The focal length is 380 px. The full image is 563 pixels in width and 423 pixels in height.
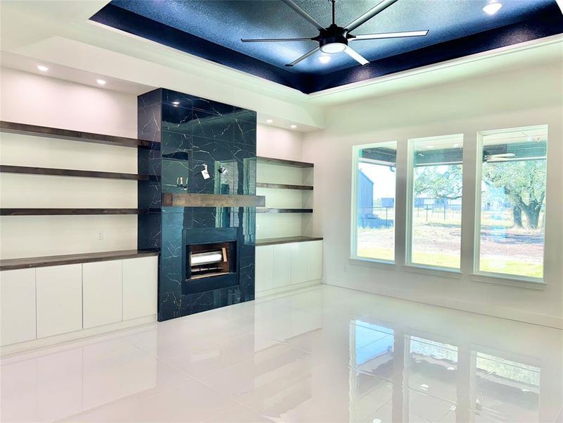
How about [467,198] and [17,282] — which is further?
[467,198]

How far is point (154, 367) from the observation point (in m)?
3.35

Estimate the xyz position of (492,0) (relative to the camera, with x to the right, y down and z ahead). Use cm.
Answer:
(215, -215, 386)

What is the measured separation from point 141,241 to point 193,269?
0.79 metres

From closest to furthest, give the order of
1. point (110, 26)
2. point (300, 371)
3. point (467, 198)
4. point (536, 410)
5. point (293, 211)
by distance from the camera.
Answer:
1. point (536, 410)
2. point (300, 371)
3. point (110, 26)
4. point (467, 198)
5. point (293, 211)

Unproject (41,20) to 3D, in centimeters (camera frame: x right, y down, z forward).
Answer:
(-227, -180, 358)

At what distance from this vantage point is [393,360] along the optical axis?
3578 mm

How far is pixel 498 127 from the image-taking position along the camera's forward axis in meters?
5.01

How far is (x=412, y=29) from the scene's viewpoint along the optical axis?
4539 mm

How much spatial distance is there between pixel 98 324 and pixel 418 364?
3.34 m

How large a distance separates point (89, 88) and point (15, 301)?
2529 millimetres

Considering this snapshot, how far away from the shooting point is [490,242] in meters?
5.16

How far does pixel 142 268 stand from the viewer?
453 cm

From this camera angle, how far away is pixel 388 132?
6074 mm

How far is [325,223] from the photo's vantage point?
695 cm

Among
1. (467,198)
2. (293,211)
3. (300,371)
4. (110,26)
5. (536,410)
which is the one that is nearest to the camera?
(536,410)

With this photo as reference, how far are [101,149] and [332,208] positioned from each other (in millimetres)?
3887

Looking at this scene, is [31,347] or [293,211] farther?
[293,211]

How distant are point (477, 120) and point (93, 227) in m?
5.21

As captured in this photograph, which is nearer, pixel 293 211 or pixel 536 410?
pixel 536 410

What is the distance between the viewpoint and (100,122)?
15.3 feet

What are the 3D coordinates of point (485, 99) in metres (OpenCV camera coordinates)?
(2.75, -1.51, 5.11)

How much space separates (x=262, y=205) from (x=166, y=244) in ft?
5.44
